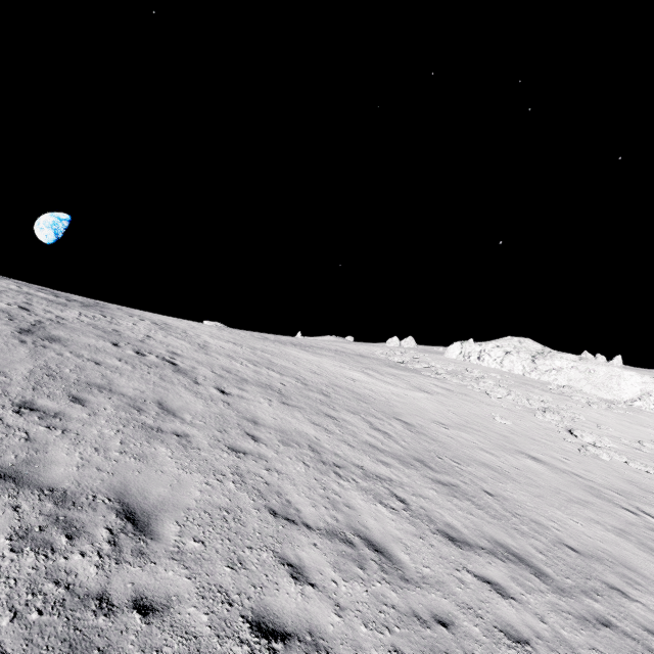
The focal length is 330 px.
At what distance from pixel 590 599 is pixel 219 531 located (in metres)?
7.99

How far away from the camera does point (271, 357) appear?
72.8 ft

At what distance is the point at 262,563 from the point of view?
15.2ft

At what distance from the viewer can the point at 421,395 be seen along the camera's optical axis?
2198 cm

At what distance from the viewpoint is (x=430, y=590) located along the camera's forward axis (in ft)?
17.9

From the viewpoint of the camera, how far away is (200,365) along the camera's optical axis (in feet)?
46.6

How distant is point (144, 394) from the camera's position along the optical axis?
8906 mm

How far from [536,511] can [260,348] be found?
19.0 metres

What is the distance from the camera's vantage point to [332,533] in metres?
5.94

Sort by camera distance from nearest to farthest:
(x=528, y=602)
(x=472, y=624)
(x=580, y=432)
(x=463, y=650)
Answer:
(x=463, y=650) → (x=472, y=624) → (x=528, y=602) → (x=580, y=432)

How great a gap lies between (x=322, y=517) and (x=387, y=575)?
1.48 metres

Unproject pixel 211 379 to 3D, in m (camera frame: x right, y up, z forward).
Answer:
(-4.44, -2.02, 12.53)

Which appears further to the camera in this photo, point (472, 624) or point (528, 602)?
point (528, 602)

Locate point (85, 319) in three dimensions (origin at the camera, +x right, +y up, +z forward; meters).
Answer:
(-11.99, 0.38, 16.22)

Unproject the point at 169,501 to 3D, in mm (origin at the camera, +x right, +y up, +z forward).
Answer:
(-2480, -2737, 5137)

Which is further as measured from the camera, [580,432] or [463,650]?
[580,432]

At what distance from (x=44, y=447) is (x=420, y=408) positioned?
17.3 metres

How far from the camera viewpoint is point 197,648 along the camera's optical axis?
324 centimetres

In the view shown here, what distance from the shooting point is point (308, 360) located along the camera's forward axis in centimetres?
2505

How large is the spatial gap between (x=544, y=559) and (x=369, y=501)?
4.53m

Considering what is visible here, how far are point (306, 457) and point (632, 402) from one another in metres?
36.5

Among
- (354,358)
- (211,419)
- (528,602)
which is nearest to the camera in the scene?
(528,602)

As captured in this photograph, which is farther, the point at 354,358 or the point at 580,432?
the point at 354,358
